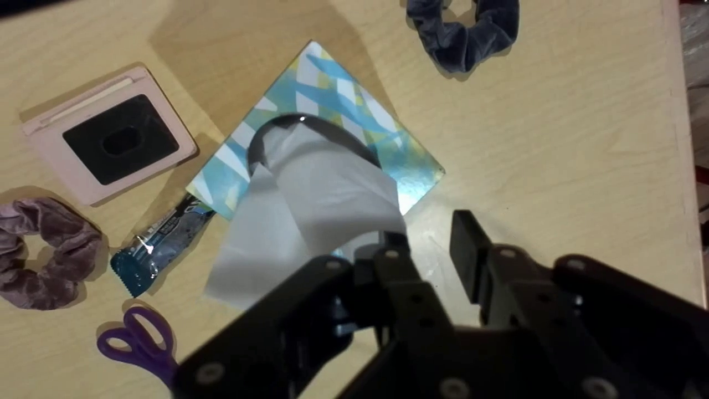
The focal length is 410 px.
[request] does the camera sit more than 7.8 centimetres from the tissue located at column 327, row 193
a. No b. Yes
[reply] b
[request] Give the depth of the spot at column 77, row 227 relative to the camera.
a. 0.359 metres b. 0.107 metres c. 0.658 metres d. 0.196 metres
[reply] a
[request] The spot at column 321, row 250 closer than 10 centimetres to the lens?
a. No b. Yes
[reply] a
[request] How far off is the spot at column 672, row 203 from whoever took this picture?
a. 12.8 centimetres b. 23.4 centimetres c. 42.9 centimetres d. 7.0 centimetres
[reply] c
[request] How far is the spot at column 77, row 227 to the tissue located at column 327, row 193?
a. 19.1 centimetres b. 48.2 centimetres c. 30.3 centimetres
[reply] c
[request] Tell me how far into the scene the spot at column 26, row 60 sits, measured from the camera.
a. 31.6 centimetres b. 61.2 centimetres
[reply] a
